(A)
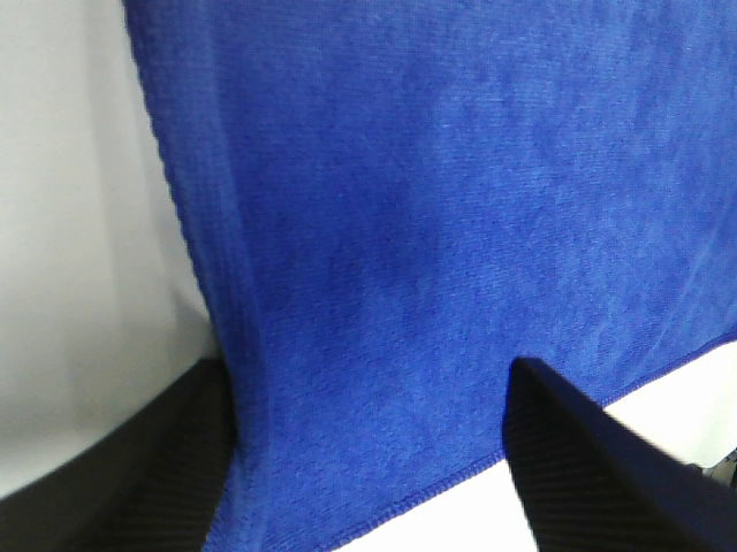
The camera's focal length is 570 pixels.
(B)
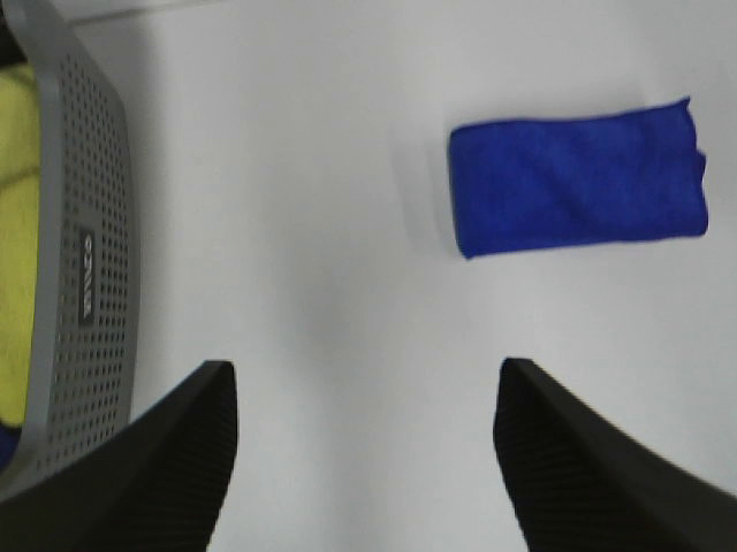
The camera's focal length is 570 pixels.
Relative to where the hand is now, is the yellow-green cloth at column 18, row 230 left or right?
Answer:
left
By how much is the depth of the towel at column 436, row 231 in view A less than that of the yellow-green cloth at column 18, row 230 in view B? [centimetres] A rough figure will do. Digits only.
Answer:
16
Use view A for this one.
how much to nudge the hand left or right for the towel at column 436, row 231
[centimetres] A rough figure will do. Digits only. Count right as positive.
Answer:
+2
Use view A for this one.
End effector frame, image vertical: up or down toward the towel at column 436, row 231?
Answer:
up
